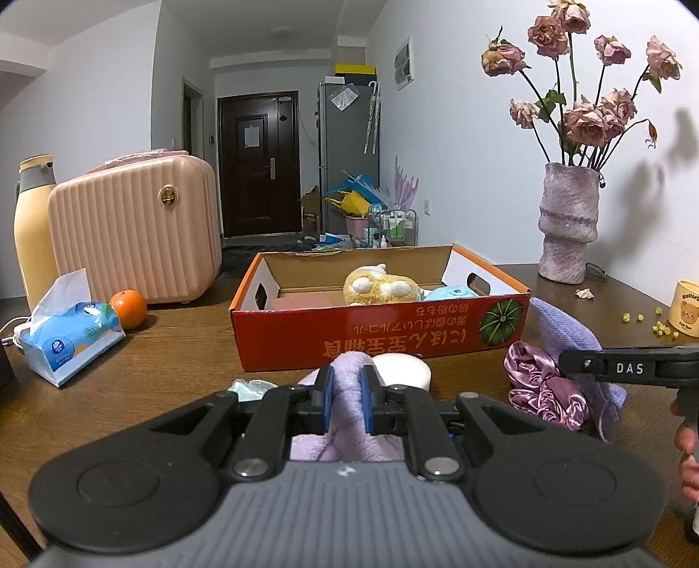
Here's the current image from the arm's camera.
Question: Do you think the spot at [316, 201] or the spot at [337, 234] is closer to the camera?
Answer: The spot at [337, 234]

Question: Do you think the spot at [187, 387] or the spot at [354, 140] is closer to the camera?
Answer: The spot at [187, 387]

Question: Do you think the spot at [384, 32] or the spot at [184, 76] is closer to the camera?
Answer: The spot at [384, 32]

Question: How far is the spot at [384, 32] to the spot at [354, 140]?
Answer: 1.12 m

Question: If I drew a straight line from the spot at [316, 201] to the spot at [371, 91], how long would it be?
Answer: 1.79 m

